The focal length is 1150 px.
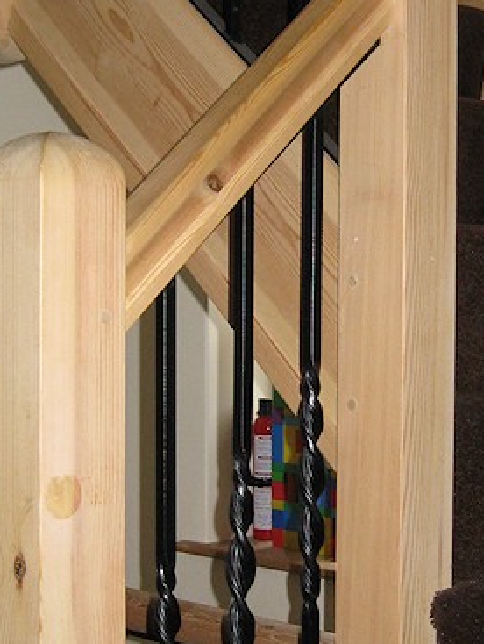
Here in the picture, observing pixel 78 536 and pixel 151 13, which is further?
pixel 151 13

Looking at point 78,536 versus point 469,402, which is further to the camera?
point 469,402

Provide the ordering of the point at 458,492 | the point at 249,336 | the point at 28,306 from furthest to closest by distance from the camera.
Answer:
the point at 458,492 > the point at 249,336 > the point at 28,306

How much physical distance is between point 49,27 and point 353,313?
2.53ft

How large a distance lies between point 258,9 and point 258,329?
2.02 feet

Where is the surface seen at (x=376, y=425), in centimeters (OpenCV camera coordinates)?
(14, 11, 118)

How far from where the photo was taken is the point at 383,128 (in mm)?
1193

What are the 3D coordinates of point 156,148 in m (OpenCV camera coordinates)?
(-0.11, -0.23, 1.53)

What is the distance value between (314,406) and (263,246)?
0.91ft

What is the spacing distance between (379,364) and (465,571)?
322 mm

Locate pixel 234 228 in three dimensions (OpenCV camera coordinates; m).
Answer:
(-0.01, -0.09, 1.11)

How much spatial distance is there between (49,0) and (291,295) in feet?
2.18

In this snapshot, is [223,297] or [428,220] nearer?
[428,220]

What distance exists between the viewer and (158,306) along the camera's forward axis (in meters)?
1.05

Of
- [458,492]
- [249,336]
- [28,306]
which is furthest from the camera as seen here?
[458,492]

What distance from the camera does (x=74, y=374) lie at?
0.77m

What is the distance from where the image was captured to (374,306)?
1192 mm

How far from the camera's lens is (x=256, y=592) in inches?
98.5

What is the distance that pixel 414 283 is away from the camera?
1.19m

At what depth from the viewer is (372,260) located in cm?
119

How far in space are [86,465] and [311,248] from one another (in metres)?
0.47

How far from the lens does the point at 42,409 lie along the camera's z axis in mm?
757

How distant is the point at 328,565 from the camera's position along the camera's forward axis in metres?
2.20
